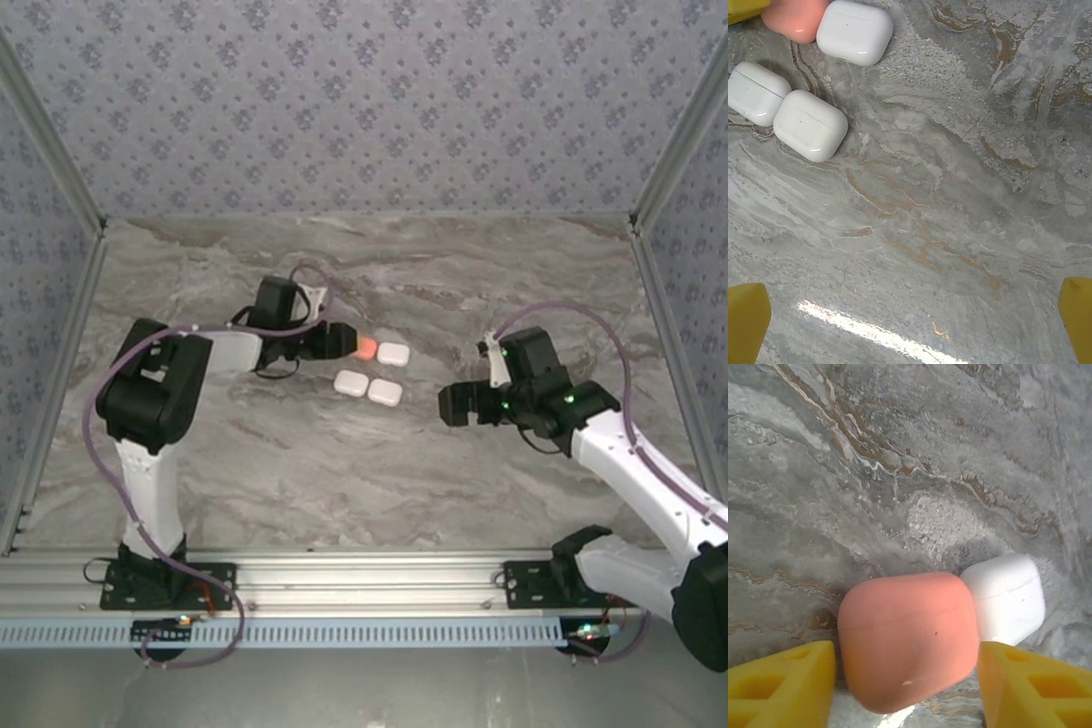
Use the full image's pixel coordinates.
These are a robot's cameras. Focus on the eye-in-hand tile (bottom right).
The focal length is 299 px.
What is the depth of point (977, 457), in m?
0.18
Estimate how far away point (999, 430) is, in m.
0.21
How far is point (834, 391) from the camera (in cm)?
12.4
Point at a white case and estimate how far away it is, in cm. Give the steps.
Pixel: (1005, 595)
Endpoints: (994, 558), (1021, 640)
Size in pixels = √((1021 - 994)² + (640 - 558)²) = 86 px
Physical size ≈ 4.3 cm
Distance = focal length · physical size / size in pixels = 299 · 4.3 / 86 = 15.0 cm
